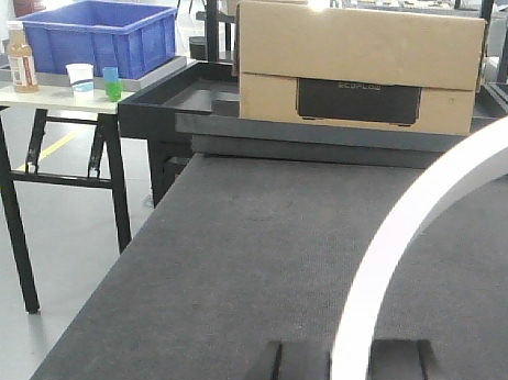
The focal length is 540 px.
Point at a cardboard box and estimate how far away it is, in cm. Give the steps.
Location: (362, 66)
Edges: (240, 58), (477, 78)
Size in the image = sqrt((477 - 240)**2 + (78 - 58)**2) = 238 px
Actual size ~ 45.4 cm
Distance = focal length * actual size / size in the image = 540 * 45.4 / 238 = 103.0 cm
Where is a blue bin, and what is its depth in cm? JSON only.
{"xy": [98, 31], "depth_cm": 157.0}
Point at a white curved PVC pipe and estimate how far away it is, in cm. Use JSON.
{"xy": [440, 191], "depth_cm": 13.3}
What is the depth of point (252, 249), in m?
0.783
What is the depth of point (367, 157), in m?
1.095
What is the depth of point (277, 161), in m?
1.094
